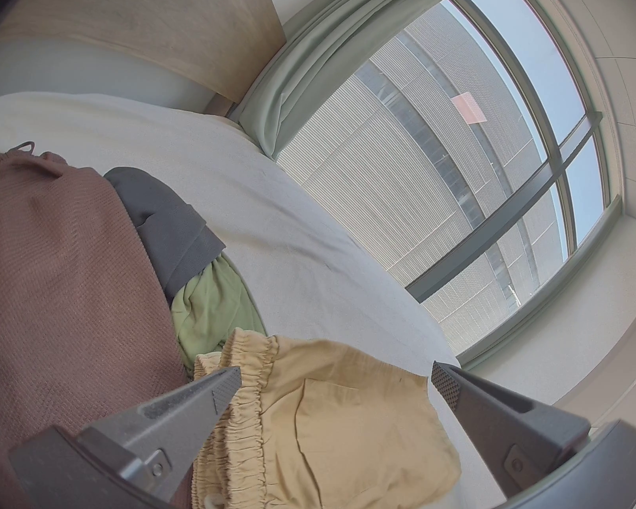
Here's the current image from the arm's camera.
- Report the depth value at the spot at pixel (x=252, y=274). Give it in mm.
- 288 mm.
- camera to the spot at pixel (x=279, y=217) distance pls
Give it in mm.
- 503 mm.
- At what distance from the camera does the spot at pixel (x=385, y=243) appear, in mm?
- 1280 mm.
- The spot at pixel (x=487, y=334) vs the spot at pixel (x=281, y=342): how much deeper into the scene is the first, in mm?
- 1264 mm.
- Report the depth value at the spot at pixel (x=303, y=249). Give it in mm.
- 474 mm.
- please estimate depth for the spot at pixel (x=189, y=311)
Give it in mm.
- 149 mm.
